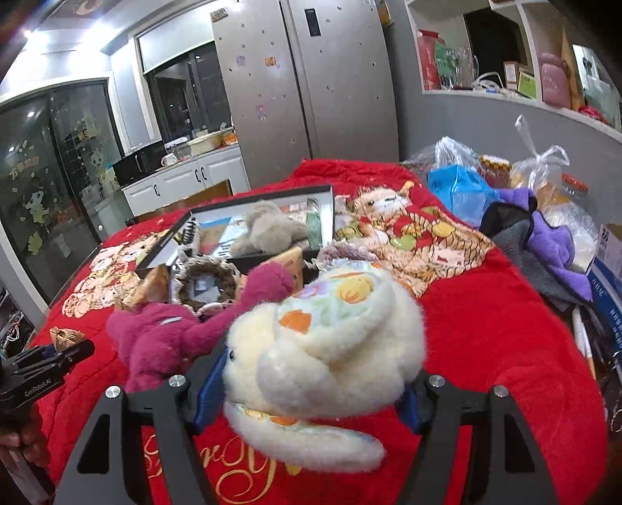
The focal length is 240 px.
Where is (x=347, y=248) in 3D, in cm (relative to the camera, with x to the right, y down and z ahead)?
(4.4, -2.1, 25.2)

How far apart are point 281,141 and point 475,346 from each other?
4.258 feet

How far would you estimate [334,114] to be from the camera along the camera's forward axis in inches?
42.18

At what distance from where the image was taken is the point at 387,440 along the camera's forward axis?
129 millimetres

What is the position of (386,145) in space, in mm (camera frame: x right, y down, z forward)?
(451, -694, 1166)

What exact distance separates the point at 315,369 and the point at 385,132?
1381 mm

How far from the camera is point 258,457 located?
132 millimetres

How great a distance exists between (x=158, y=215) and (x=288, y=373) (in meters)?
0.863

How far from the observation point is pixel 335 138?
1.156 m

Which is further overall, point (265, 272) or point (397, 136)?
point (397, 136)

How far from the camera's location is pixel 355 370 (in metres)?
0.068

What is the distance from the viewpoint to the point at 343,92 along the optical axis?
990 mm

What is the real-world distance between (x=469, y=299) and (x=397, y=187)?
0.302 metres

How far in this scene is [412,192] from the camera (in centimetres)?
38.7

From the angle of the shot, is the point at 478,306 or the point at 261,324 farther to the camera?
the point at 478,306

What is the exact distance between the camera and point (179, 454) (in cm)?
4.0

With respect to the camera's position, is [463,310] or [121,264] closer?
[463,310]

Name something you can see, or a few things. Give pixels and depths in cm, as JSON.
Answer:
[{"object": "cream plush rabbit", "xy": [327, 342], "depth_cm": 6.9}]
